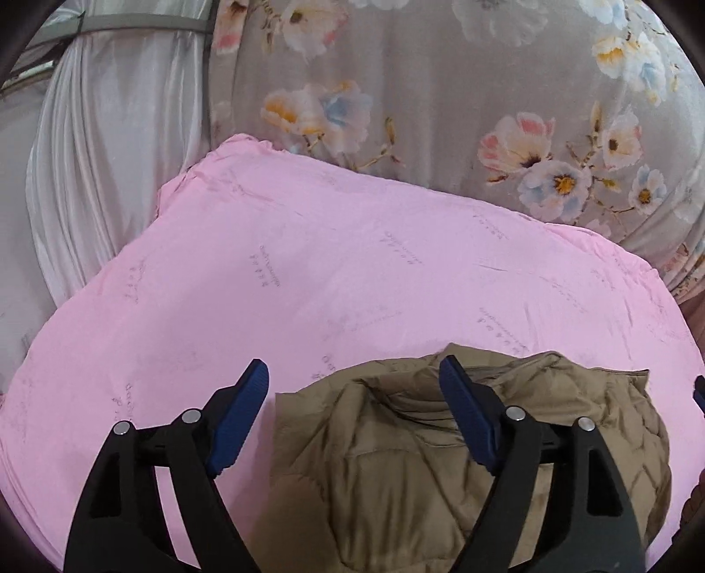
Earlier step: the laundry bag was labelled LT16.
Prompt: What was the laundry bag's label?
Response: LT16

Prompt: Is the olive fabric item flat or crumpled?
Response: crumpled

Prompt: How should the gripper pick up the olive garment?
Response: pinch a raised fold gently

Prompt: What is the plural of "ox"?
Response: oxen

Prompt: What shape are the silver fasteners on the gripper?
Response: round

Prompt: The grey floral curtain @ (x=440, y=79) — depth?
Response: About 42 cm from the camera.

